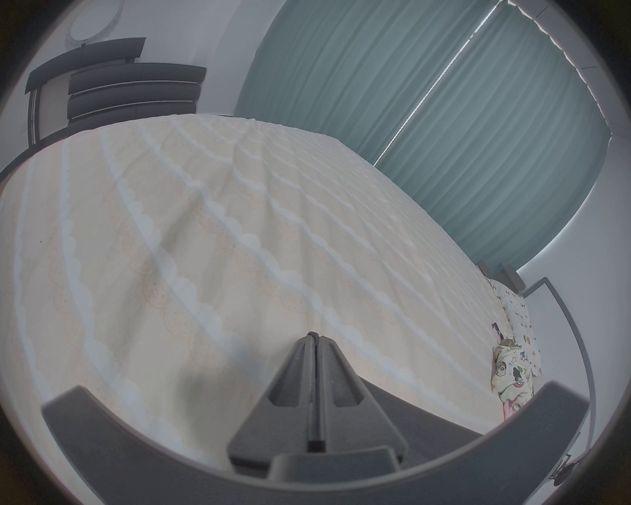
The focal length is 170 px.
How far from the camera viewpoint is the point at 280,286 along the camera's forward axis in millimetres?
153

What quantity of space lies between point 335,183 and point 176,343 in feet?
1.329

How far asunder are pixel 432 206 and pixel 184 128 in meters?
1.573

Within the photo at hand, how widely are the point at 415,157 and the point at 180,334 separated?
154.6cm

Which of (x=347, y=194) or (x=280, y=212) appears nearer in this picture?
(x=280, y=212)

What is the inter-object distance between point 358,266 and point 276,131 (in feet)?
1.764

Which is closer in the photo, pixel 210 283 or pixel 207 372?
pixel 207 372

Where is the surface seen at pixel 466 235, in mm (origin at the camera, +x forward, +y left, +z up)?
(1174, -1322, 145)

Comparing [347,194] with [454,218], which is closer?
[347,194]

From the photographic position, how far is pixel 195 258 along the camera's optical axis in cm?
12.7

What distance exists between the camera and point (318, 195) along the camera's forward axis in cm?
30.3

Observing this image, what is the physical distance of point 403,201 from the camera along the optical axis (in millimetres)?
718

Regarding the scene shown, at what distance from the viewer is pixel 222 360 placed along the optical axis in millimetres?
95

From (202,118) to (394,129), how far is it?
51.82 inches

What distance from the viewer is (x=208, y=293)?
0.118 m

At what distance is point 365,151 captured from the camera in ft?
4.092

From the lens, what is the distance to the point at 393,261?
29.0 centimetres

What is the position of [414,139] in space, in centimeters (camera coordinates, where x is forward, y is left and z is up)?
(102.7, -76.3, 85.7)

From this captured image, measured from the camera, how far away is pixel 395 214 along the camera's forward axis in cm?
48.1

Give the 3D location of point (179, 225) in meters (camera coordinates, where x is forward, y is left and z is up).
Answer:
(0.134, 0.126, 0.026)

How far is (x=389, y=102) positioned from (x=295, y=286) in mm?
1539

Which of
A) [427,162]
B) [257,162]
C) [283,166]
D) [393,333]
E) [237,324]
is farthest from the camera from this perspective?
[427,162]

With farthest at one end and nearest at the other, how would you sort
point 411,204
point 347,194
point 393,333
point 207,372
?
point 411,204, point 347,194, point 393,333, point 207,372
